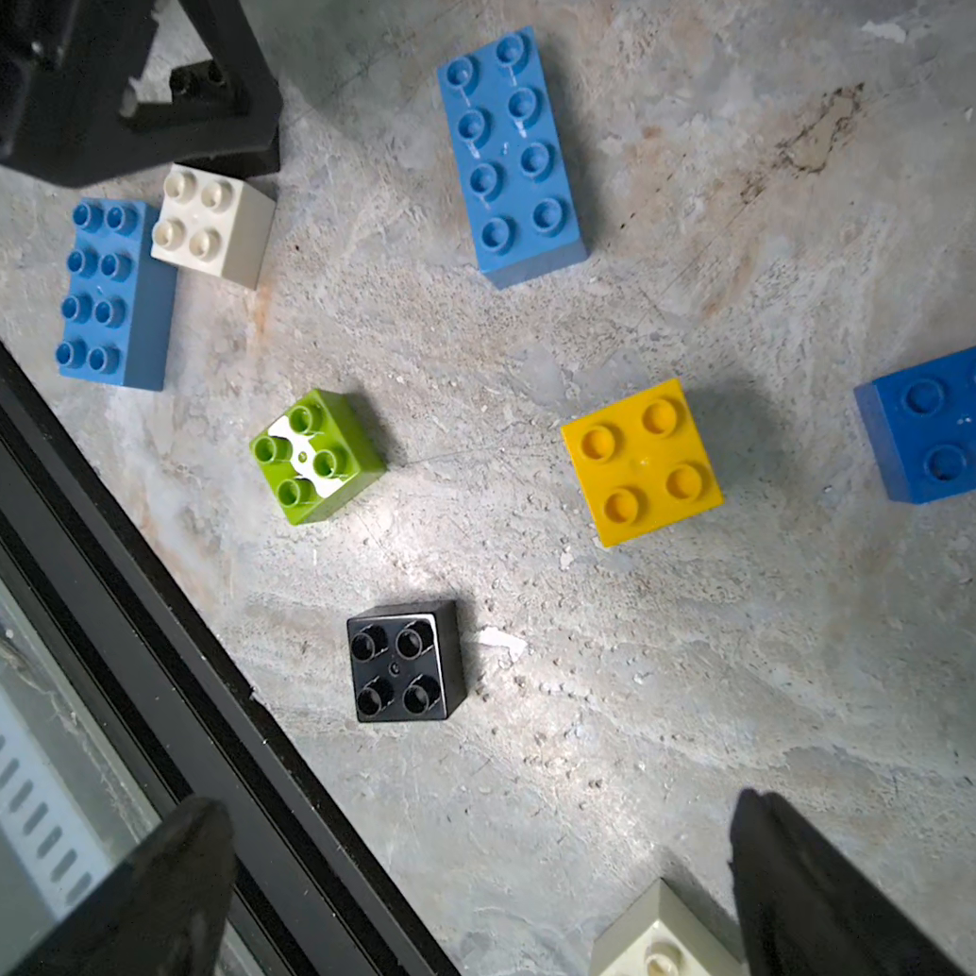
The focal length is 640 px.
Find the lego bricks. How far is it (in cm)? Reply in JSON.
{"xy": [640, 464], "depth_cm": 15.8}
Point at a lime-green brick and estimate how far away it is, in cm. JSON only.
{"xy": [315, 455], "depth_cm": 20.2}
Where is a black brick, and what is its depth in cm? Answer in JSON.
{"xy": [401, 662], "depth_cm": 19.9}
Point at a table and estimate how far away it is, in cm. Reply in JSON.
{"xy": [920, 738], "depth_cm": 17.6}
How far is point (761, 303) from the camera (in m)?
0.18
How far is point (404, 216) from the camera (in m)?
0.21
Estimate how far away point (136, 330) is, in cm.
22.8
